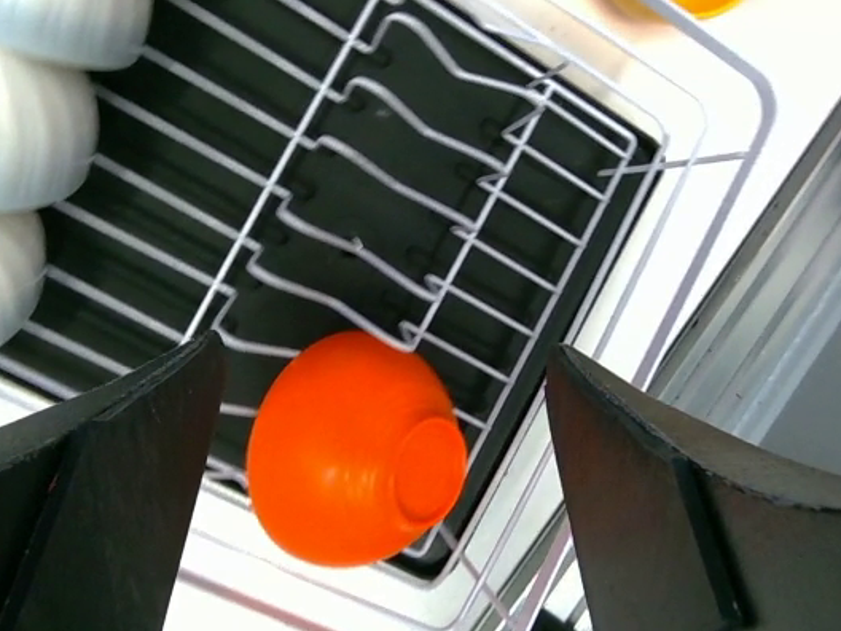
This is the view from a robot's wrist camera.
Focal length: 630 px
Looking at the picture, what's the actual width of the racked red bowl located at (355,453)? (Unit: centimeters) 9.6 cm
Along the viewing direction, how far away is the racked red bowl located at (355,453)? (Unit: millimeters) 254 mm
